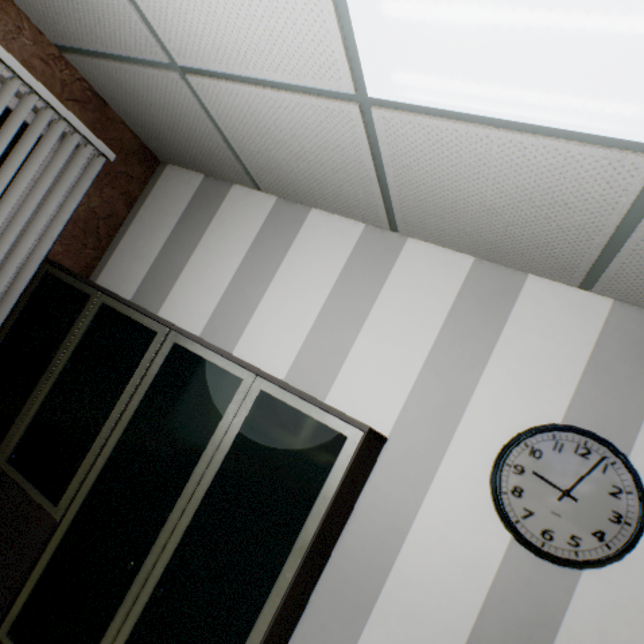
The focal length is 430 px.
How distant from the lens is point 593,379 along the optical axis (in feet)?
6.74

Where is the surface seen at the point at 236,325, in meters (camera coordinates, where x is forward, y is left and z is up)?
(2.68, 0.54, -0.02)

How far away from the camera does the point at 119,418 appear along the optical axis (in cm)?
204

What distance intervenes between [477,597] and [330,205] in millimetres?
2138

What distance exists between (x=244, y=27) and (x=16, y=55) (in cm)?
158

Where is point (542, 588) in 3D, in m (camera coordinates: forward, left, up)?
(1.84, -0.93, -1.13)

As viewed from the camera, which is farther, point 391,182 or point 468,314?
point 468,314

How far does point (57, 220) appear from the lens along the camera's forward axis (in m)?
2.70

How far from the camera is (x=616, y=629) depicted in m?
1.74

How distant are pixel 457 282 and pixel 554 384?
693 millimetres

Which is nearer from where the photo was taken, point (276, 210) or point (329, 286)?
point (329, 286)

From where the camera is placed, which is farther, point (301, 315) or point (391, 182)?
point (301, 315)

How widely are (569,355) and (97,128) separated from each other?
311 centimetres

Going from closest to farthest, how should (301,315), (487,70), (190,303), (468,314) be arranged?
(487,70) → (468,314) → (301,315) → (190,303)

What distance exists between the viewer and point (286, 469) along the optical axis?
1.74 meters

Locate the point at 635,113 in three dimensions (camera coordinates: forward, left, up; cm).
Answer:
(123, -85, 56)

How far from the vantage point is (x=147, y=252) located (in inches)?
122

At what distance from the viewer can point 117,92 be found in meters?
2.58

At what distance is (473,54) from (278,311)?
167cm

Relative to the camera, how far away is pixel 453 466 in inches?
82.1

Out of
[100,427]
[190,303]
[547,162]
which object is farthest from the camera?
[190,303]

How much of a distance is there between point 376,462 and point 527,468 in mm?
682

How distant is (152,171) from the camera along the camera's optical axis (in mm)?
3320
